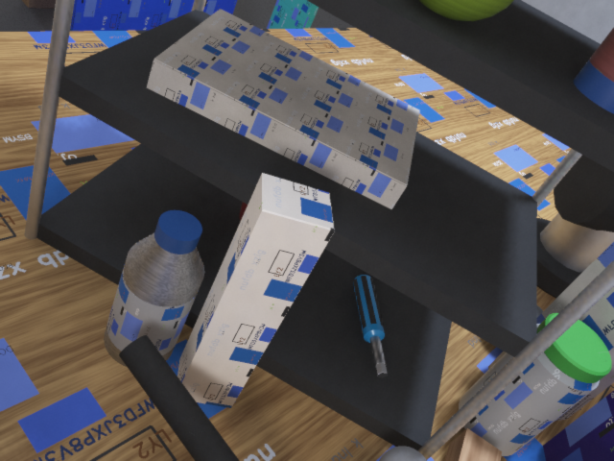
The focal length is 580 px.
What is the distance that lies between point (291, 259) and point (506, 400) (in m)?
0.26

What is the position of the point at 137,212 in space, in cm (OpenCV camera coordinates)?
(-16.1, -1.7, 55.6)

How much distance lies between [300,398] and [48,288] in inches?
8.97

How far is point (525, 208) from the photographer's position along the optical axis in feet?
1.80

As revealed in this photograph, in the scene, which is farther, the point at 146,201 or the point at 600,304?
the point at 146,201

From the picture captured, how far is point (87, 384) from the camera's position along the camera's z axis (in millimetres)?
432

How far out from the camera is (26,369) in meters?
0.42

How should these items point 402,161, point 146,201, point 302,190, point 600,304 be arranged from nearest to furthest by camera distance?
point 302,190 < point 402,161 < point 600,304 < point 146,201

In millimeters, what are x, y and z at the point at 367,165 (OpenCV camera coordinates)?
(46, -49, 440)

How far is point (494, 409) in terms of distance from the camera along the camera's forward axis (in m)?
0.51

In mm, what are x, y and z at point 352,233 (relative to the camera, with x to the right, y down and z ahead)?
(32, 2, 412)

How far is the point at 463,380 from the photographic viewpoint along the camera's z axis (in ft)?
1.94

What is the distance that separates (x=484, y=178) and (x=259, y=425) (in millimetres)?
308

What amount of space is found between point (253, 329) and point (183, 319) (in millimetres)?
68

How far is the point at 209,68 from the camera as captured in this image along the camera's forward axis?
451 millimetres

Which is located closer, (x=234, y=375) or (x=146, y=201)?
(x=234, y=375)

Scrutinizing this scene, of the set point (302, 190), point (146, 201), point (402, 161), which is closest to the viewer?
point (302, 190)

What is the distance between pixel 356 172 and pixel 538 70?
0.15 metres

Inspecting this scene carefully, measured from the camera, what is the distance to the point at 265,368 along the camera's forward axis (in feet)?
1.65

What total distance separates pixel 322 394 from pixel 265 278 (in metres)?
0.17

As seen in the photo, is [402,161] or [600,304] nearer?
[402,161]

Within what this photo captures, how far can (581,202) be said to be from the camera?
722 mm

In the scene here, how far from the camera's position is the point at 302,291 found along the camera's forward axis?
0.57 m
